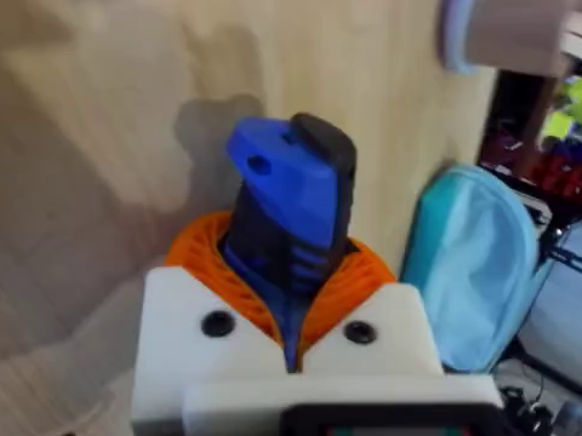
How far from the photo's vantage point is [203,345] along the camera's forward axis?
114 millimetres

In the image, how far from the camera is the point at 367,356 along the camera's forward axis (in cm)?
11.4

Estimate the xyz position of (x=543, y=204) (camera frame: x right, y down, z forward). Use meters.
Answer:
(1.112, -0.062, 1.968)

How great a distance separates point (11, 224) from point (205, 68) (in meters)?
0.080

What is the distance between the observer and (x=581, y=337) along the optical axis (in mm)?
2545

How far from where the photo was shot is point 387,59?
0.244m

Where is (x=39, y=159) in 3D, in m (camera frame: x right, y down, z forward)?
(-0.072, -0.017, 0.125)

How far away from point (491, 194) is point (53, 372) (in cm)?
32.3

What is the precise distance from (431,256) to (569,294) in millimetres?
2585

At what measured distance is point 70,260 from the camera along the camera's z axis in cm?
14.7

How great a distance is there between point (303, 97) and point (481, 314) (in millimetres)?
305

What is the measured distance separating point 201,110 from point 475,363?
0.401 meters

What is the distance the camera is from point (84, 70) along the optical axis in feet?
0.407

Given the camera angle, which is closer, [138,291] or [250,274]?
[250,274]

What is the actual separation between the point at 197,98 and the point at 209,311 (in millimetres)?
78

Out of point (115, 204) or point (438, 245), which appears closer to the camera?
point (115, 204)

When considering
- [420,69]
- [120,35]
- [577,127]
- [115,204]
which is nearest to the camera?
[120,35]

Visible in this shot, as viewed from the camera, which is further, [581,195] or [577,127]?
[581,195]

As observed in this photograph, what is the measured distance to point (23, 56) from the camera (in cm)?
11.1

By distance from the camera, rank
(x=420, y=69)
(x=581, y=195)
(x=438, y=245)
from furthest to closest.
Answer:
(x=581, y=195) → (x=438, y=245) → (x=420, y=69)

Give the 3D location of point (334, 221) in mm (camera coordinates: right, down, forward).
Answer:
(14, 1, 146)

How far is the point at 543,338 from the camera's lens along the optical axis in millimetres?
2687

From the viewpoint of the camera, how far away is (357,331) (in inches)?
4.83
